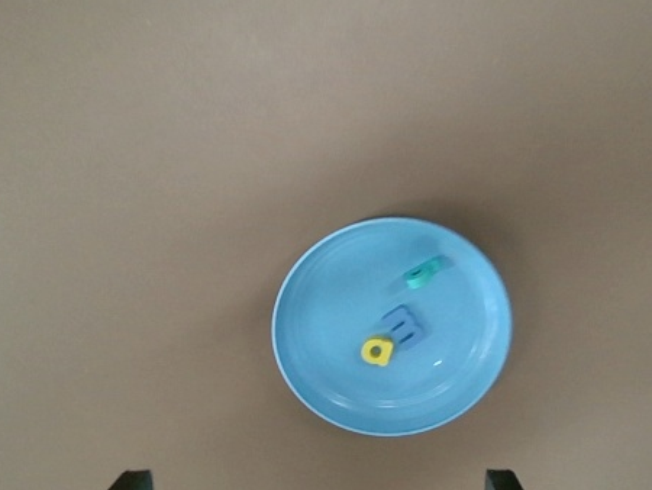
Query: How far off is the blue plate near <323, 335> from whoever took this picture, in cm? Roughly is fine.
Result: 48
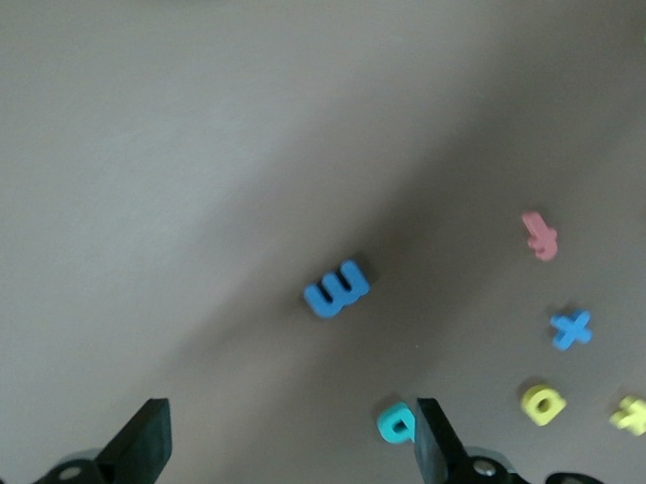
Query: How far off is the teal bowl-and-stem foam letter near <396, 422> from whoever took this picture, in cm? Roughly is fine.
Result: 28
